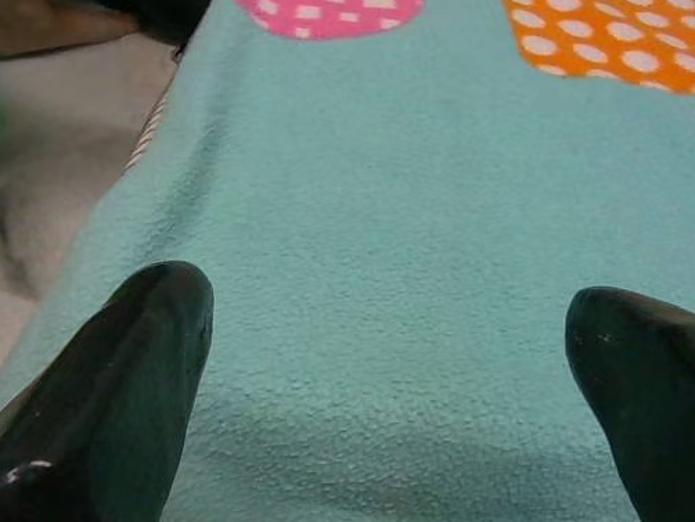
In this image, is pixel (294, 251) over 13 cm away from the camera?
yep

